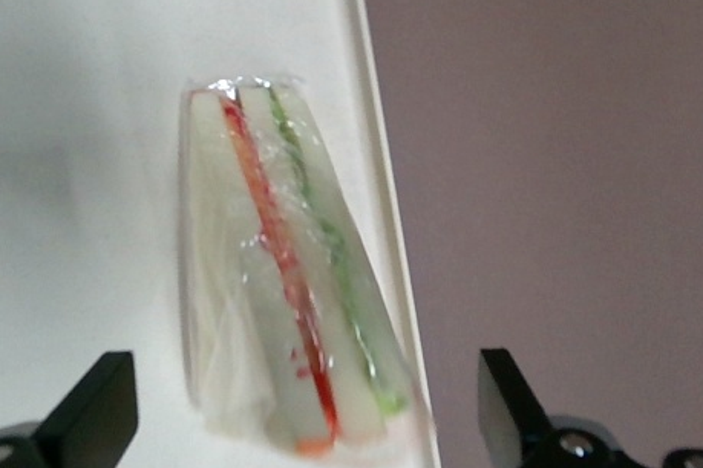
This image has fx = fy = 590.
Relative to where the hand is now, is the sandwich seen at [290, 274] left or right? Return JSON.
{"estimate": "left"}

From the tips of the fingers, how far forward along the approach axis is the sandwich seen at [290, 274] in inches? Return JSON.
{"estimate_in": 2.8}

